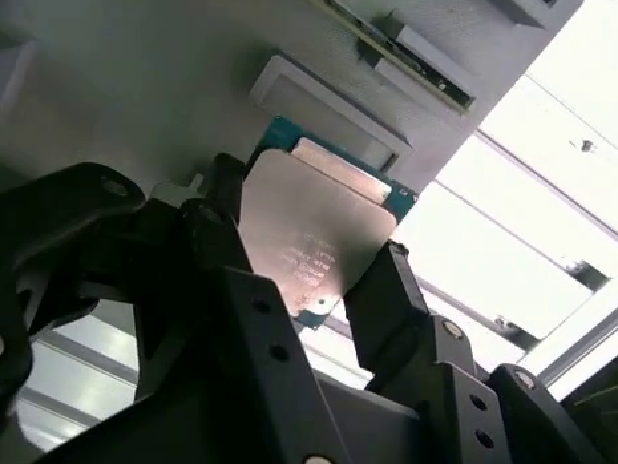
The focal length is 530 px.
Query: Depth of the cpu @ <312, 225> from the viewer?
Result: Approx. 14.0 centimetres.
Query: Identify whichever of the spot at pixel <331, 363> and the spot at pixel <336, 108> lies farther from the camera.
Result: The spot at pixel <331, 363>.
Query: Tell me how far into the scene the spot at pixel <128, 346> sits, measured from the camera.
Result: Approx. 23.4 centimetres.
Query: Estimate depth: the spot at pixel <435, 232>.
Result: Approx. 21.7 centimetres.
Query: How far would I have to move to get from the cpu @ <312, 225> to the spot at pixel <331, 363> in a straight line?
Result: Approx. 12.5 centimetres.
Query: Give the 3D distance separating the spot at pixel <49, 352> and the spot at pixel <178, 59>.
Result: Approx. 15.0 centimetres.
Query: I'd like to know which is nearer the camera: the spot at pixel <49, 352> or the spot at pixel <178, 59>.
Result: The spot at pixel <178, 59>.
